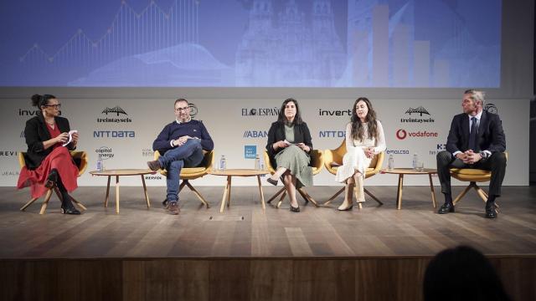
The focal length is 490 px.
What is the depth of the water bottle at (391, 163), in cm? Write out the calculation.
Opposite edges: (391, 153), (390, 170)
Actual size ~ 17.6 cm
Apparent size = sqrt((391 - 390)**2 + (170 - 153)**2) = 17 px
Distance from the camera = focal length * actual size / apparent size = 490 * 17.6 / 17 = 507.3 cm
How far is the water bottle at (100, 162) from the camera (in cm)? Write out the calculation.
Opposite edges: (100, 153), (100, 171)
Actual size ~ 17.3 cm
Apparent size = 171 - 153 = 18 px
Distance from the camera = focal length * actual size / apparent size = 490 * 17.3 / 18 = 470.9 cm
